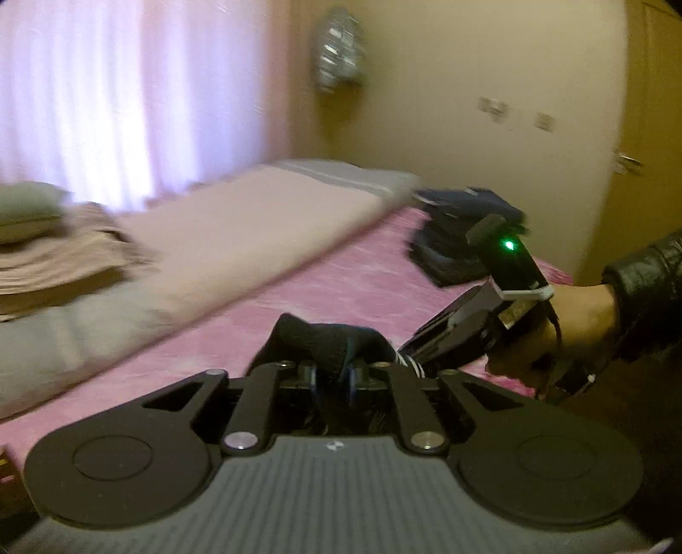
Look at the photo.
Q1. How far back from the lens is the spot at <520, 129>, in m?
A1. The spot at <520, 129> sits about 1.267 meters away.

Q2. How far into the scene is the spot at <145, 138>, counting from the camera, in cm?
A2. I'd estimate 121.8 centimeters.

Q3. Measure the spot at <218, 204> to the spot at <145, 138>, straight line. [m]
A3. ~0.664 meters

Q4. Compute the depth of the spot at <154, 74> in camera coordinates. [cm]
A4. 108.7 centimeters, roughly.

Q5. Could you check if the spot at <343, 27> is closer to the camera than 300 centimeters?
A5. yes

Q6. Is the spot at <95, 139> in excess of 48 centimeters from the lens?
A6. yes

